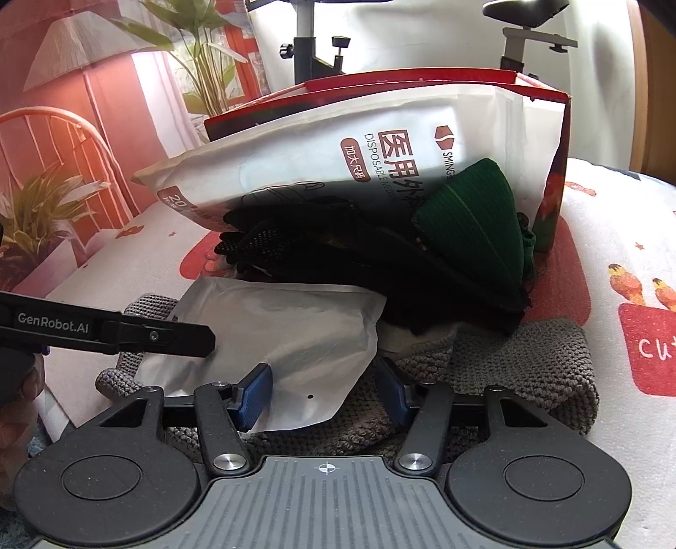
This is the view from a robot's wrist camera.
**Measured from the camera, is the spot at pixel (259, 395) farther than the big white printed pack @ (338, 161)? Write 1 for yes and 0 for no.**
0

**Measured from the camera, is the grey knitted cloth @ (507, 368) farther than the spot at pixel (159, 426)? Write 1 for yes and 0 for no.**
1

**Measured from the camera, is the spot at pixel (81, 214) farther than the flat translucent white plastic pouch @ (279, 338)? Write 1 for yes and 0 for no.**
1

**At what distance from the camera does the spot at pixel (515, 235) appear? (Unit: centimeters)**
about 13.9 cm

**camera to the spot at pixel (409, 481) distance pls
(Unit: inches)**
about 2.0 in

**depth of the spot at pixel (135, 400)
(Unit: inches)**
about 3.1 in

